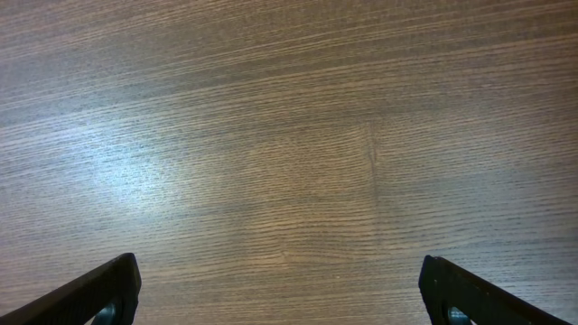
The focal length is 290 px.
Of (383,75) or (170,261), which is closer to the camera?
(383,75)

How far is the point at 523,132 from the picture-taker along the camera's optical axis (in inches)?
8.17

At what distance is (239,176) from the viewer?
229mm

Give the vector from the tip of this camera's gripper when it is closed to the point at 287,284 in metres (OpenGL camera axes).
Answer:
(0.001, -0.061, -0.133)

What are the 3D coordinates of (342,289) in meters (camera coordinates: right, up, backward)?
(0.043, -0.098, -0.224)

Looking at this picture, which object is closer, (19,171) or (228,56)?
(228,56)

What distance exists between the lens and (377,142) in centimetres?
21.8

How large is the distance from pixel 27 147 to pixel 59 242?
0.279 ft

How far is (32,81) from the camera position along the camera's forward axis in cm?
24.4

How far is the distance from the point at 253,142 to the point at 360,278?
0.435ft

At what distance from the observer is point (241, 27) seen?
22.5 cm

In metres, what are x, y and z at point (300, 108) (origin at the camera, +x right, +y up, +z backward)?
(0.011, 0.040, -0.222)

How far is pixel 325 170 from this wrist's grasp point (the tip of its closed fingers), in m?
0.134

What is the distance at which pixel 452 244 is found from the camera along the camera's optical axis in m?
0.215

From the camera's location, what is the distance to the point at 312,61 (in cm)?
22.0

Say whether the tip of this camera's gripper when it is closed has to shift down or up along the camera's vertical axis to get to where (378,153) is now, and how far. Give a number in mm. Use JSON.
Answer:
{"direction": "up", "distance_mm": 40}

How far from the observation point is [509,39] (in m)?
0.206

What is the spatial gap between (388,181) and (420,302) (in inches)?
3.71

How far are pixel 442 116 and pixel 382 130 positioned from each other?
0.044 metres

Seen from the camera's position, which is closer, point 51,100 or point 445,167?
point 445,167

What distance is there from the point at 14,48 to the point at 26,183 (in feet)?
0.375

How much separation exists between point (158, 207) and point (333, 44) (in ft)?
0.615

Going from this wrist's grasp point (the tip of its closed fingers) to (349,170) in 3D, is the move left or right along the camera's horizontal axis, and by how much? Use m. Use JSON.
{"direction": "right", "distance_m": 0.047}

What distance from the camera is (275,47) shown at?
223mm

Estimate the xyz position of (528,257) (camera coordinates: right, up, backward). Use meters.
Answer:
(0.175, -0.070, -0.210)
